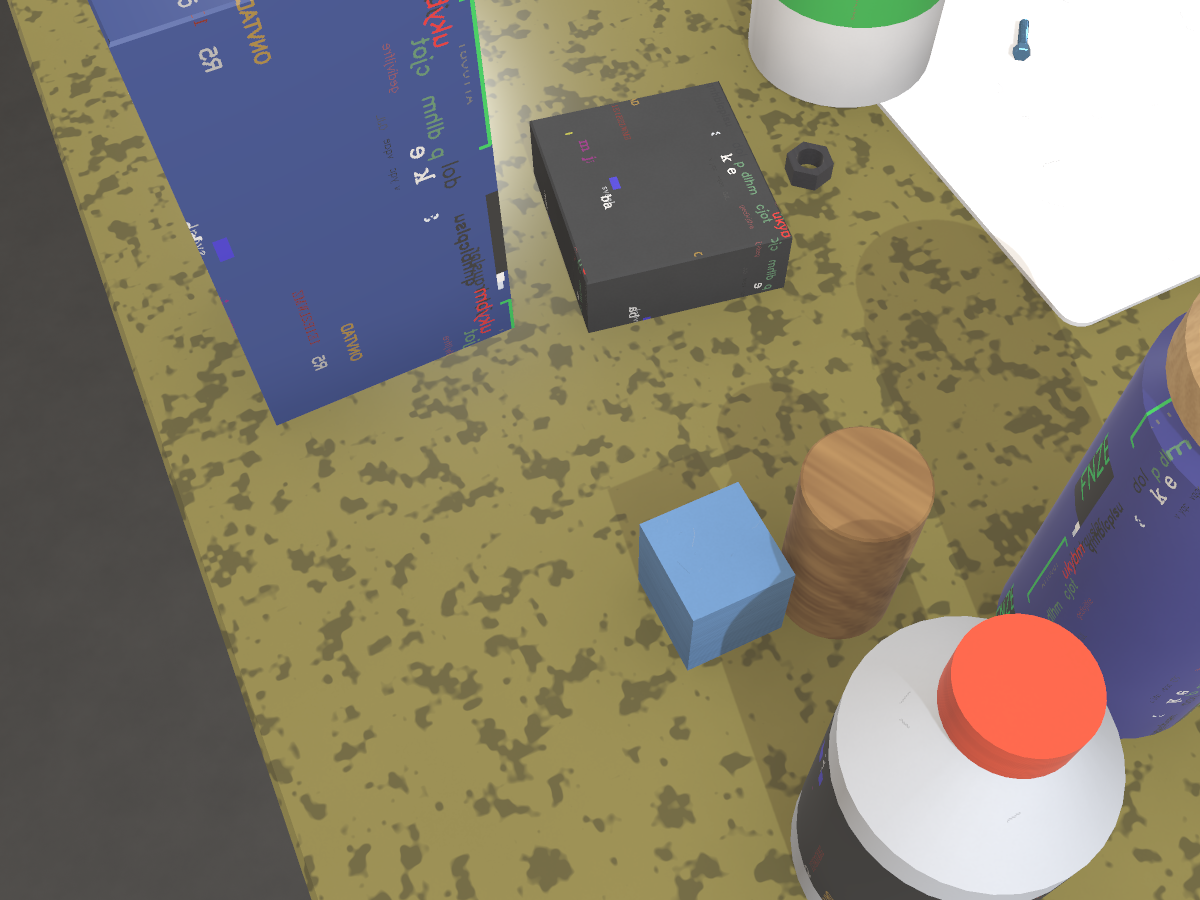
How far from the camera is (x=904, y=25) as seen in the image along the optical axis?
1.556 ft

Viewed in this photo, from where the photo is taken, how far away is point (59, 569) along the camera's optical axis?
1.423m

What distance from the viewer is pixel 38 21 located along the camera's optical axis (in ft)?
1.782

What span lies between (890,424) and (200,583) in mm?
1138

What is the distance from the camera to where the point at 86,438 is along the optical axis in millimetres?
1514

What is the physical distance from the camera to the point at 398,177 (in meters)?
0.367

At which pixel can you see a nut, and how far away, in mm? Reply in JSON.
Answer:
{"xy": [811, 158], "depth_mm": 489}

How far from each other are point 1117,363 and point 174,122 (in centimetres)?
32.0

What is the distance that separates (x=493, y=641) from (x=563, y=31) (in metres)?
0.280

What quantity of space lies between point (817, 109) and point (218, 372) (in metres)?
0.258

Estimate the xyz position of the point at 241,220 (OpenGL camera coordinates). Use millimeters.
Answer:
(-101, 65, -351)

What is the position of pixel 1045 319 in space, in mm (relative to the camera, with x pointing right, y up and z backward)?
(161, 47, -451)

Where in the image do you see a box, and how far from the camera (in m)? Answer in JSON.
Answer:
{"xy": [658, 206], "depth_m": 0.443}

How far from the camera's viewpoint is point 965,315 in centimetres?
45.3

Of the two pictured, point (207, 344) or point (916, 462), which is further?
point (207, 344)

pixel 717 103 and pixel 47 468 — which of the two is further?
pixel 47 468

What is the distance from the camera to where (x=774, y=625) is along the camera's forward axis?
38.6 centimetres

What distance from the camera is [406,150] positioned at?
1.181 feet

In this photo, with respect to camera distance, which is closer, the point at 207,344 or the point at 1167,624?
the point at 1167,624
